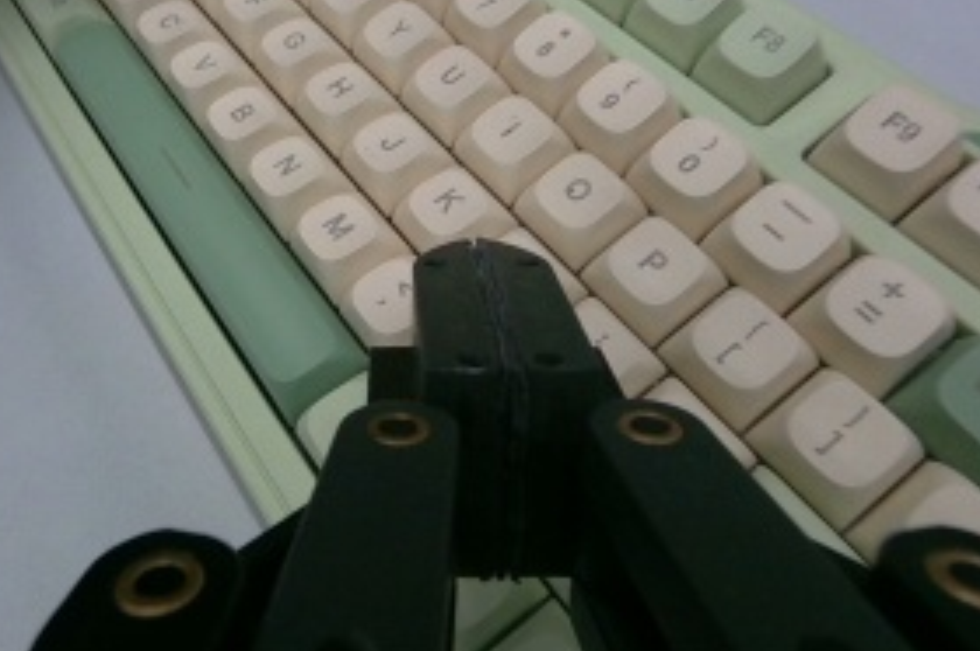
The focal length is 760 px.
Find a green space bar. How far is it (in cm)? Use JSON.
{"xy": [281, 323], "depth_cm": 13.6}
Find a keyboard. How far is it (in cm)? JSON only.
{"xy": [397, 54], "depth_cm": 16.3}
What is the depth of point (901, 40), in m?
0.184
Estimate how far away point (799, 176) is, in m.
0.136
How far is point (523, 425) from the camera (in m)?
0.074
